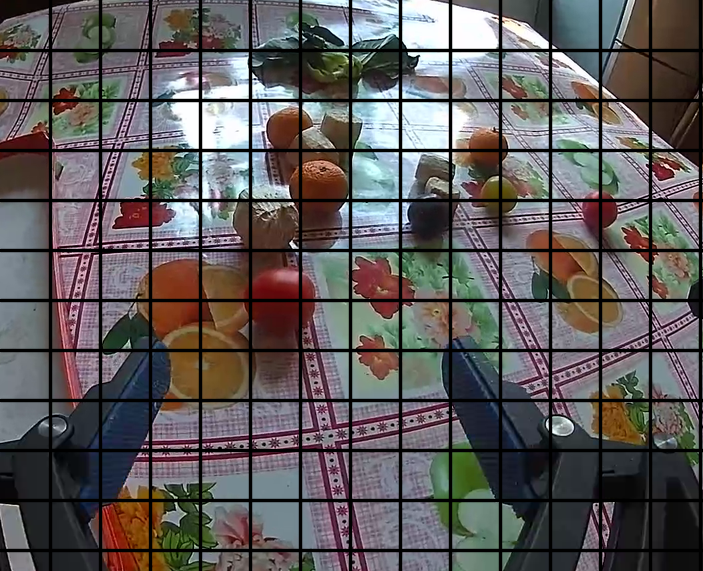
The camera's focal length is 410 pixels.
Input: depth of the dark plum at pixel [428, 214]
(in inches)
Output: approx. 10.0 inches
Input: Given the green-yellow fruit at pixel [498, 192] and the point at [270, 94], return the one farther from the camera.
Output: the point at [270, 94]
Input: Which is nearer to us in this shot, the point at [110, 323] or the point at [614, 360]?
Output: the point at [110, 323]
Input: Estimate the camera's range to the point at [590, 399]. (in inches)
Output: approx. 8.1 inches
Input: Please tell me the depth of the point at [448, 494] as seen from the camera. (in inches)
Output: approx. 6.5 inches
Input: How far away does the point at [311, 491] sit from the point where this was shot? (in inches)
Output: approx. 6.3 inches
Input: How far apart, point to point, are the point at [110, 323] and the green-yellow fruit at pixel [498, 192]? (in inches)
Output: approx. 10.4 inches
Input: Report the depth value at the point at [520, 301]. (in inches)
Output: approx. 9.5 inches
